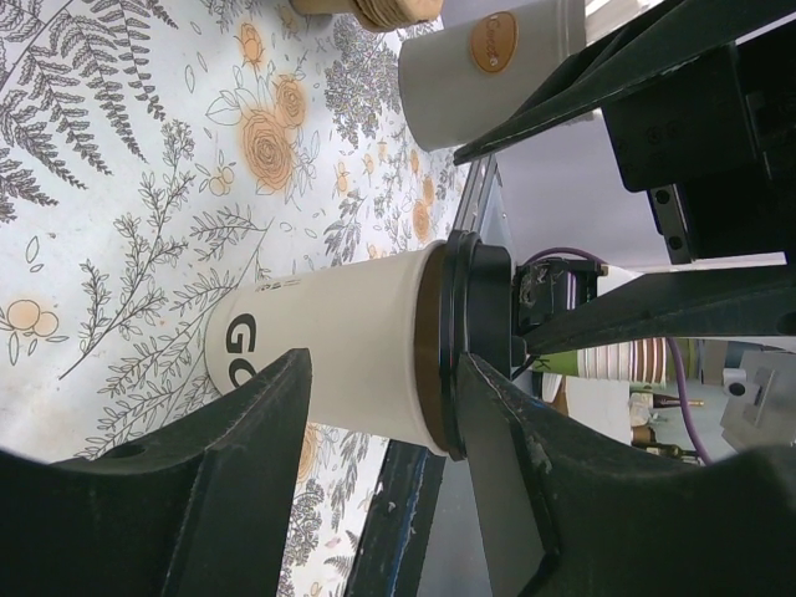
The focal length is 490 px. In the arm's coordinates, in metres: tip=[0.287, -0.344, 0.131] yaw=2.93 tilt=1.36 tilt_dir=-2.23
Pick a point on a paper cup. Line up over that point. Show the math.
Paper cup: at (366, 317)
Spot straight below the gripper: (139, 369)
Offset right in the image ≈ 0.014 m
Offset up in the image ≈ 0.016 m
Image right, in the arm's axes = (cos(yaw), sin(yaw)) = (cos(2.93), sin(2.93)) = (-0.978, 0.210)
Image up, in the arm's axes = (-sin(yaw), cos(yaw)) = (-0.210, -0.978)
Move = offset right * image right + offset up * image up = 0.014 * (-0.978, 0.210) + 0.016 * (-0.210, -0.978) = (-0.017, -0.013) m
New position = tip + move = (0.287, -0.344) + (-0.017, -0.013) = (0.270, -0.357) m
Length of the move = sqrt((-0.017)^2 + (-0.013)^2) = 0.021 m
Lined up before moving (within 0.02 m)? 0.021 >= 0.02, so no
